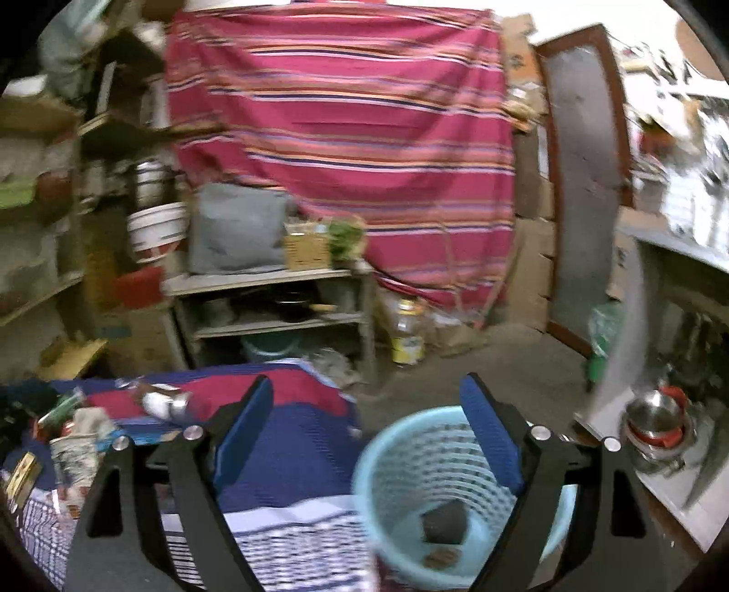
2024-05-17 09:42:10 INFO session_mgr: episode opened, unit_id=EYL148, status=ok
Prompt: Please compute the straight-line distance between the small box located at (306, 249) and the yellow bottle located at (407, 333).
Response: About 24.0 inches

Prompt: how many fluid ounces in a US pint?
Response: A US pint is 16 US fluid ounces.

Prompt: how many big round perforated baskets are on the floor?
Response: There is one.

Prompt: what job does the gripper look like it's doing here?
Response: It looks like it's sorting or tidying household items, possibly into the basket, though the exact task isn't clear.

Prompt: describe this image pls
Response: A gripper with blue-padded fingers is held over a cluttered storage room with a light blue basket, a cloth-covered surface with assorted items, shelves and a striped pink cloth hanging at the back.

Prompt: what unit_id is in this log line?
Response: EYL148

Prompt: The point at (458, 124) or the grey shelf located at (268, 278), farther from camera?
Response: The point at (458, 124)

